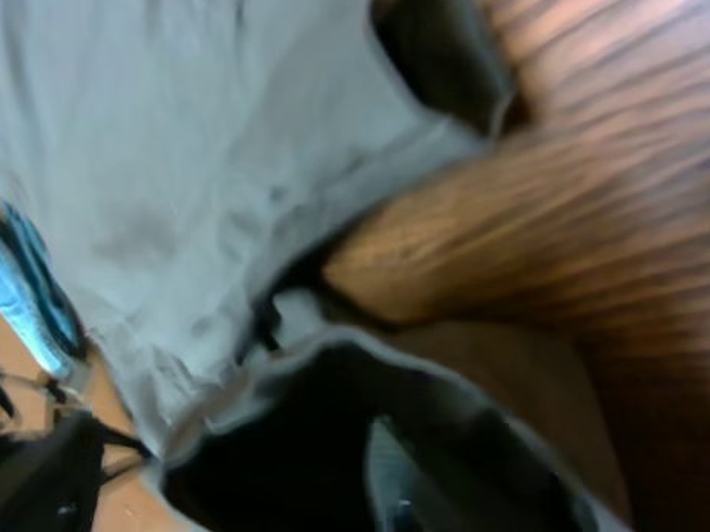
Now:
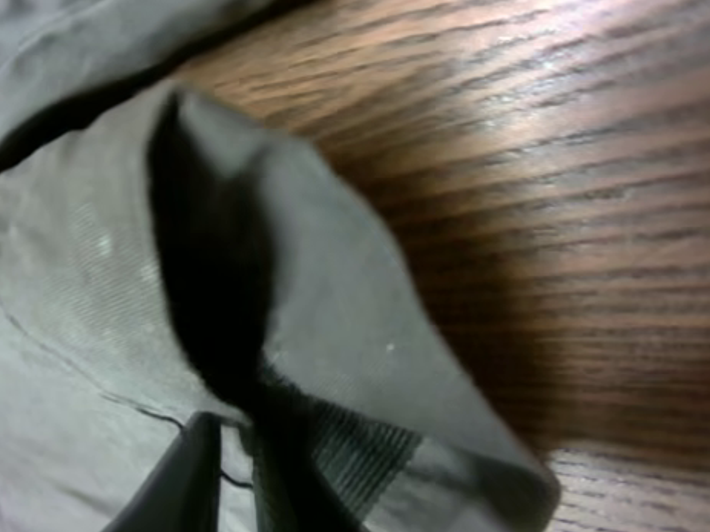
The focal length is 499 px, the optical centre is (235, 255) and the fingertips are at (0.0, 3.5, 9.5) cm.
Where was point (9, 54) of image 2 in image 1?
[271, 231]
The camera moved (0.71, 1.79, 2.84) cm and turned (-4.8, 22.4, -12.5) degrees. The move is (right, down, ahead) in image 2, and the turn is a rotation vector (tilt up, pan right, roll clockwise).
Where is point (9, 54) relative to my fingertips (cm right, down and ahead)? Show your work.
Match in image 1: (271, 231)
Lens distortion: small
Without the rotation = (271, 231) rotated by (4.8, -22.4, 12.5) degrees = (81, 173)
Shift in y = 173 - 54 = 119 px
Pixels from centre = 173 - 255 = -82 px
Depth = (focal length * move down - pixels from centre * move ahead) / shift = (499 * 1.79 - (-82) * 2.84) / 119 = (893.21 - (-232.88)) / 119 = 1126.09 / 119 = 9.5 cm
Right of the camera = (x - centre x) * depth / focal length = (9 - 235) * 9.5 / 499 = -4.3 cm
Down from the camera = (y - centre y) * depth / focal length = (54 - 255) * 9.5 / 499 = -3.8 cm
Offset = (right, down, depth) - fingertips = (-4.3, -3.8, 9.5) - (0.0, 3.5, 9.5) = (-4.3, -7.3, 0.0) cm
Between the fingers? no
